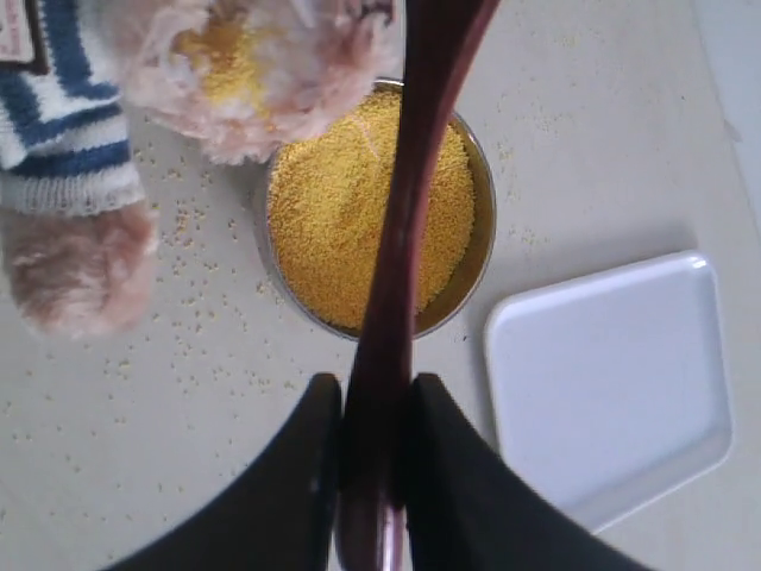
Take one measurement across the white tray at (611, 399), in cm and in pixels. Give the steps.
Physical size ≈ 19.3 cm
Opposite edges: (593, 274), (630, 512)
Size in the image = √((630 - 593)² + (512 - 274)²) = 241 px
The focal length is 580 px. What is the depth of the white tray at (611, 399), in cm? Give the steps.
Depth = focal length × physical size / size in the image = 580 × 19.3 / 241 = 46.4 cm
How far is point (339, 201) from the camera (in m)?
0.318
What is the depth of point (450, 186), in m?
0.342
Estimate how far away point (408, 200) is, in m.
0.105
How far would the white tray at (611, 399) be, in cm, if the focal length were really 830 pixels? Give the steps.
Depth = focal length × physical size / size in the image = 830 × 19.3 / 241 = 66.5 cm
